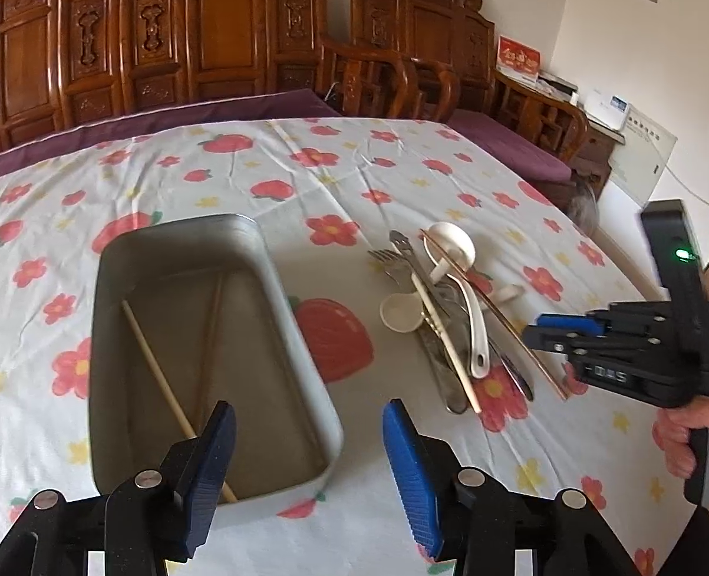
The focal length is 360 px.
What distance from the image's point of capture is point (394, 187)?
18.12 inches

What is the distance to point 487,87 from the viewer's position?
139.3 centimetres

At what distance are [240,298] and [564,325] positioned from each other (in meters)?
0.255

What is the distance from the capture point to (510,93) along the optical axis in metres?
1.317

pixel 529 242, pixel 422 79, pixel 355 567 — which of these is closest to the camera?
pixel 355 567

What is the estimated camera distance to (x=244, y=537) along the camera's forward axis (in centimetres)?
15.4

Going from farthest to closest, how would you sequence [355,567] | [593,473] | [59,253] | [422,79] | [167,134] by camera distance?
1. [422,79]
2. [167,134]
3. [59,253]
4. [593,473]
5. [355,567]

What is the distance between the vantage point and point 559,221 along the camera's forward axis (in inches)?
20.14

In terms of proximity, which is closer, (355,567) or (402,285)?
(355,567)

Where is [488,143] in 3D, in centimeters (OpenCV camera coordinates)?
(41.7, -44.1, 99.3)

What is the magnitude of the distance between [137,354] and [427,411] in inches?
8.19

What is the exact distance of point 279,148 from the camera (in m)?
0.496

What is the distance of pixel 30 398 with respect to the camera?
0.563ft

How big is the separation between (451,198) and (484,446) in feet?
1.115

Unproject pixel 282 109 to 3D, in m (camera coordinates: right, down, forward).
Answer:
(-0.196, -0.531, 0.964)

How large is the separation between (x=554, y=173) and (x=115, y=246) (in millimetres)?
1232

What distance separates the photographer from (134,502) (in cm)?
5.7

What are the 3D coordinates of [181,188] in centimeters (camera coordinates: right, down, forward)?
(-20.3, -12.3, 38.7)

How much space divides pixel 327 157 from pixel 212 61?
33.07 inches

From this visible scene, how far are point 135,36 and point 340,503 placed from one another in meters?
1.311

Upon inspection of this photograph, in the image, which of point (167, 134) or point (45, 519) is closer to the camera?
point (45, 519)

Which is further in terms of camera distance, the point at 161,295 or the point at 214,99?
the point at 214,99

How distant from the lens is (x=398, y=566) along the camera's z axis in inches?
6.16
